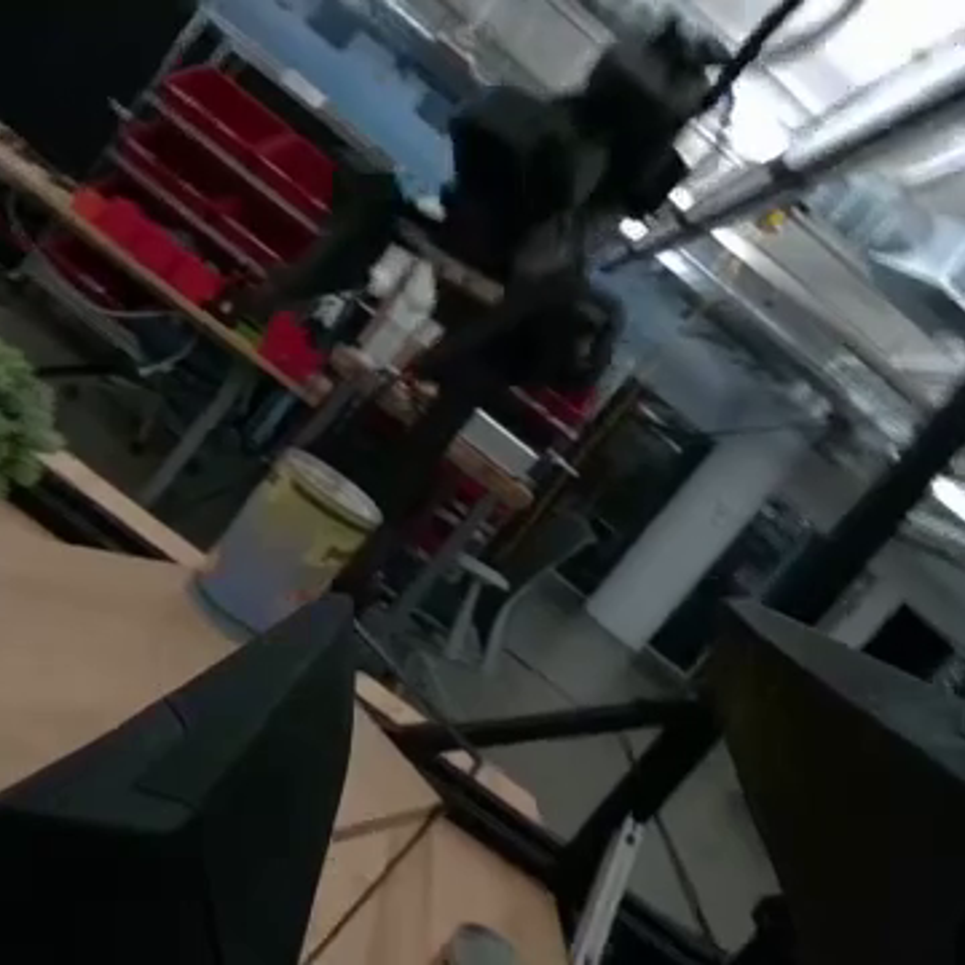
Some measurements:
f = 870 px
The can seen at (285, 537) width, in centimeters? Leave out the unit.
6.2
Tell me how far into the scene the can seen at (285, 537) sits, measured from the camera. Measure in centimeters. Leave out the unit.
47.2
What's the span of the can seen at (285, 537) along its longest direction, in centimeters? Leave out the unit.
10.0
